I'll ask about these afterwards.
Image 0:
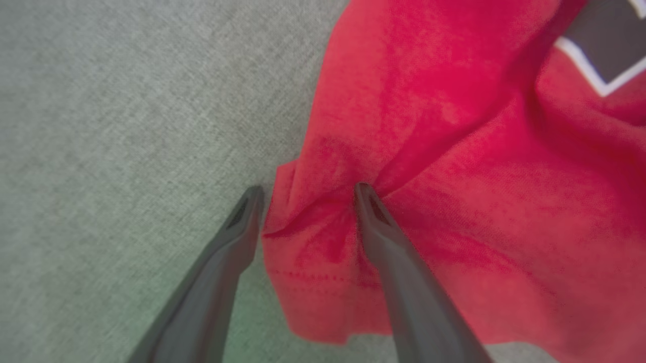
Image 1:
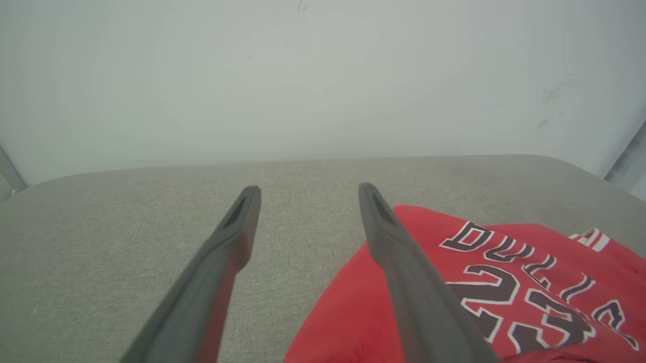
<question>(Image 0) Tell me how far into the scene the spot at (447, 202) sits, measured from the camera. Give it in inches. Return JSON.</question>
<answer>{"estimate_in": 3.7}</answer>
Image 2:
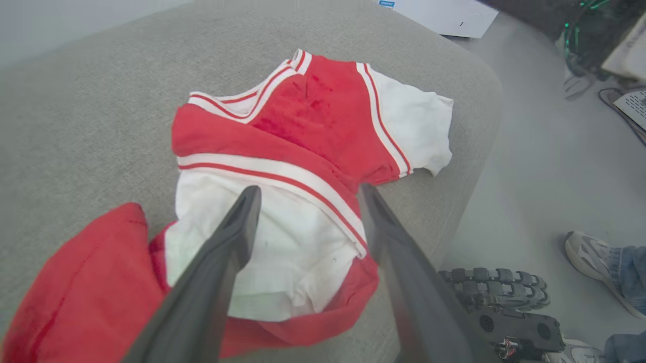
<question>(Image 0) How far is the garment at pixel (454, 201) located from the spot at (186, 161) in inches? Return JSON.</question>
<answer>{"estimate_in": 3.9}</answer>
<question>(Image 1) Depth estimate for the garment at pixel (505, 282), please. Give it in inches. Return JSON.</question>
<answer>{"estimate_in": 7.9}</answer>
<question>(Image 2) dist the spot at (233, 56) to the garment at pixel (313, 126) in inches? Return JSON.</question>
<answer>{"estimate_in": 6.3}</answer>
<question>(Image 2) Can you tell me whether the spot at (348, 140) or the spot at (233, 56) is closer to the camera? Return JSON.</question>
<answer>{"estimate": "spot at (348, 140)"}</answer>
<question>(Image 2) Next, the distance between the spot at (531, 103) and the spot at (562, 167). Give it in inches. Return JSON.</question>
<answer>{"estimate_in": 14.0}</answer>
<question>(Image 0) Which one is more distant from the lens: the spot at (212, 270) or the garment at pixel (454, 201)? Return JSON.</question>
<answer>{"estimate": "garment at pixel (454, 201)"}</answer>
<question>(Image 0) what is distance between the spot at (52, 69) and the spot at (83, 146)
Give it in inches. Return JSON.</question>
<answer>{"estimate_in": 1.3}</answer>
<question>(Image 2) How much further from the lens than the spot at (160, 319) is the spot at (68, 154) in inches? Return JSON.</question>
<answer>{"estimate_in": 5.6}</answer>
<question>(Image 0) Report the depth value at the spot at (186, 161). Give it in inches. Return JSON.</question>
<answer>{"estimate_in": 3.5}</answer>
